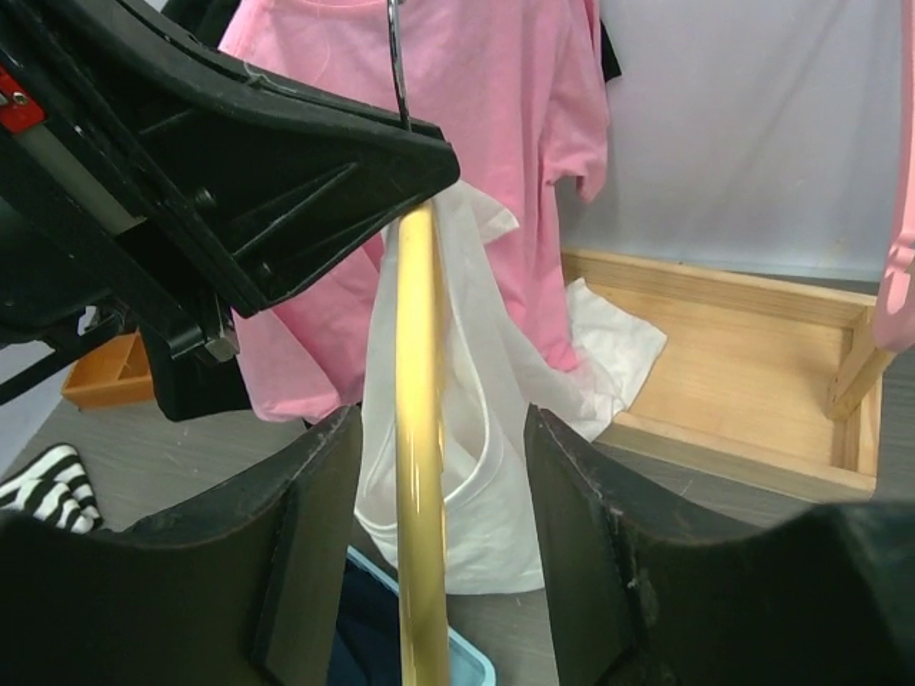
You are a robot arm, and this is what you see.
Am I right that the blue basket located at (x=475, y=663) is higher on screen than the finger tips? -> No.
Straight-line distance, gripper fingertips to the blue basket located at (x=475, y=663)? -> 37.5 cm.
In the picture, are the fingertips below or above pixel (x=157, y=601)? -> Above.
